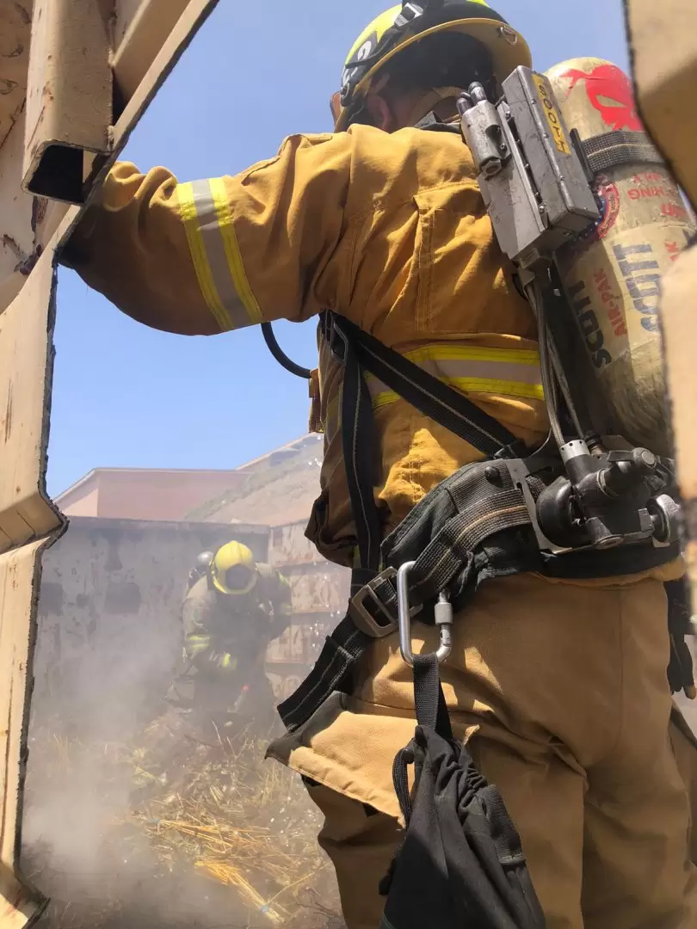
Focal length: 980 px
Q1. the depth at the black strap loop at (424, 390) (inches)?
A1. That's 52.6in.

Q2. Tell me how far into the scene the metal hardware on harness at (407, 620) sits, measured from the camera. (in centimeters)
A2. Roughly 125.4cm.

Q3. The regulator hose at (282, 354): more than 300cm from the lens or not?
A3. no

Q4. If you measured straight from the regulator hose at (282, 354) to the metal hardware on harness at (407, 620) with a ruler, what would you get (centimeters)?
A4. The distance is about 61.4cm.

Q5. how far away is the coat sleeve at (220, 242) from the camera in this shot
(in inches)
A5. Roughly 50.9in.

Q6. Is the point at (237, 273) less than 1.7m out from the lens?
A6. yes

